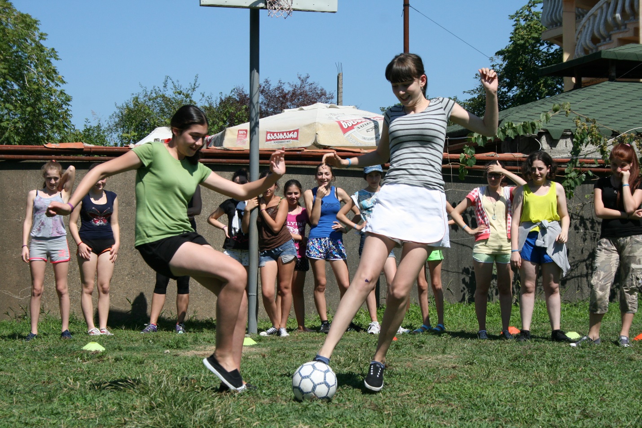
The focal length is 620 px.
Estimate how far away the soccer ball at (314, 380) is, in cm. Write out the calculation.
Edge pixels: (292, 380), (337, 380)
Actual span ~ 25.8 cm
Span in pixels = 337 - 292 = 45 px
Depth = focal length * actual span / span in pixels = 620 * 25.8 / 45 = 355.5 cm
